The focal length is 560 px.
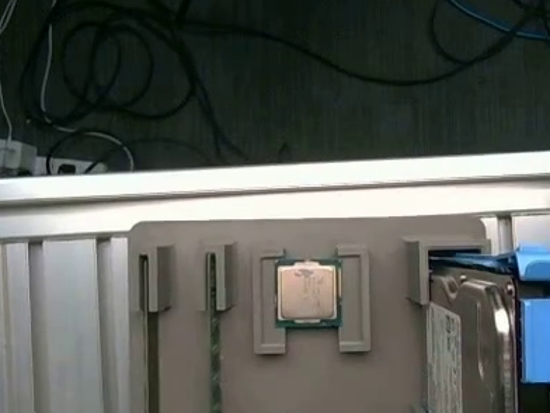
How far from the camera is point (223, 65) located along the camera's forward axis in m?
1.19

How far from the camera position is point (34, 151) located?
1.20 meters

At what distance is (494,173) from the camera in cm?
32.2

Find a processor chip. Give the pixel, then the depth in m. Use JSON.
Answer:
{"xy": [312, 291], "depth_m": 0.307}

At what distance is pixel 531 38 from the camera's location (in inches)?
44.69

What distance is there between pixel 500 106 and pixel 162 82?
0.71 meters

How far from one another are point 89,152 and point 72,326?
92.8 centimetres

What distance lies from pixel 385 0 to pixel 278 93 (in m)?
0.30

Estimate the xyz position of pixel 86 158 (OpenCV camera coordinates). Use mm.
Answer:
(-387, -99, 1208)

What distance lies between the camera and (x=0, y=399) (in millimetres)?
337

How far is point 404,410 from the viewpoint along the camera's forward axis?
1.011ft

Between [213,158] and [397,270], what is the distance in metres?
0.90

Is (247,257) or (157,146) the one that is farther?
(157,146)

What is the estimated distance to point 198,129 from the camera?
46.71 inches

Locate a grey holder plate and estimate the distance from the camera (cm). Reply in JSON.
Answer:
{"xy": [386, 254], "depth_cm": 31.5}

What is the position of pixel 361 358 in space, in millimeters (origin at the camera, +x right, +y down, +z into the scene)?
(49, 87, 312)

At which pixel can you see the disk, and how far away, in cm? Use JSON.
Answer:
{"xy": [469, 354], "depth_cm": 20.5}

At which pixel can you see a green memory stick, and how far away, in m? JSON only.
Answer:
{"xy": [215, 368], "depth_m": 0.305}

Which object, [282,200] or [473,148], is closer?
[282,200]

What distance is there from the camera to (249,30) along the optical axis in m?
1.19

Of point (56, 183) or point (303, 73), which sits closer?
point (56, 183)
